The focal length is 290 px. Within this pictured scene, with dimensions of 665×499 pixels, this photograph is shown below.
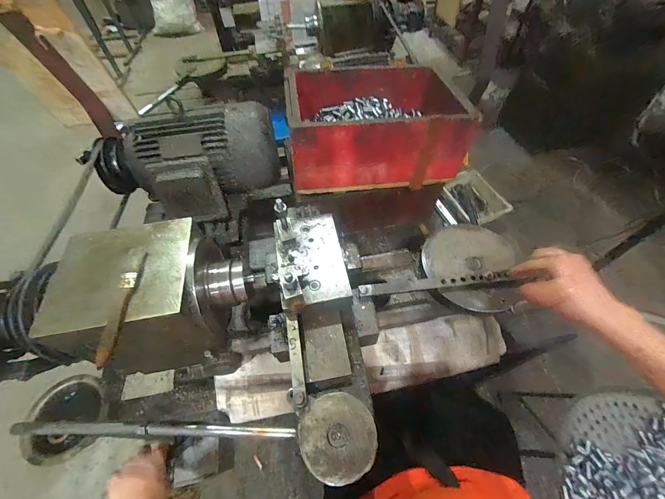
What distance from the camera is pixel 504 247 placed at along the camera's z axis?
1.930 ft

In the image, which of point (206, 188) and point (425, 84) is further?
point (425, 84)

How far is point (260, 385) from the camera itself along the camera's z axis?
55.7 centimetres

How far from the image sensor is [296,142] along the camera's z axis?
519 mm

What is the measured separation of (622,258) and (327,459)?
182.7 centimetres

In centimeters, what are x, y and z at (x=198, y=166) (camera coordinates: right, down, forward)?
(-26.3, -16.3, 57.1)

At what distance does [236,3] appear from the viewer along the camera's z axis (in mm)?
2064

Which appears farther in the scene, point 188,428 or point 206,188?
point 206,188

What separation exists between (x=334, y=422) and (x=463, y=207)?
631 mm

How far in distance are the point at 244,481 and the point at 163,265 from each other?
109.0cm

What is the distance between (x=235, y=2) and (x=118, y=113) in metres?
1.891

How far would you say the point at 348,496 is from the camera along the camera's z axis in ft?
1.766

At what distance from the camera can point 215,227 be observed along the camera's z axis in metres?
0.691

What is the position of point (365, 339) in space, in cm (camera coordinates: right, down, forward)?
(5.5, 15.0, 48.8)

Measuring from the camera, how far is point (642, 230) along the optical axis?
1243 mm

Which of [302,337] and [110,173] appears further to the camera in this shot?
[110,173]

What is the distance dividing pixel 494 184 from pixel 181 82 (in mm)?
2218

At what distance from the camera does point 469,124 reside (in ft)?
1.734

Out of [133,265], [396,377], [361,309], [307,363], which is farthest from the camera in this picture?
[396,377]

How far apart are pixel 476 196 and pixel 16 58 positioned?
3.679 feet

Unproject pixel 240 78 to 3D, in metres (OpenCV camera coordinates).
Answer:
(-0.353, -0.657, 1.117)

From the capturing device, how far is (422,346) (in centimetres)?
58.0

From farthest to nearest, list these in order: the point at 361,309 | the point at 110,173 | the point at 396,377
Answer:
the point at 110,173
the point at 396,377
the point at 361,309
